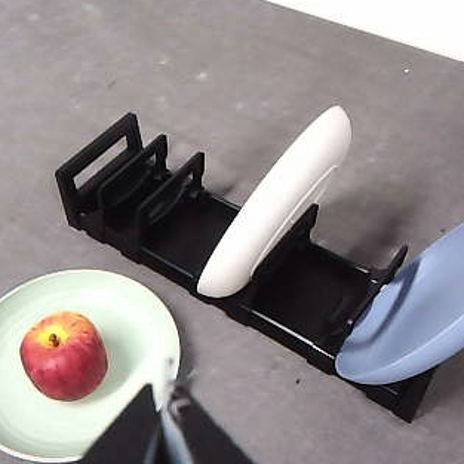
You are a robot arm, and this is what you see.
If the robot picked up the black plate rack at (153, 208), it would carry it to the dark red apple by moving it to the left in the frame.
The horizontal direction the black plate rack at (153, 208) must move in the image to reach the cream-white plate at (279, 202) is right.
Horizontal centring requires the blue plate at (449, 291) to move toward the left.
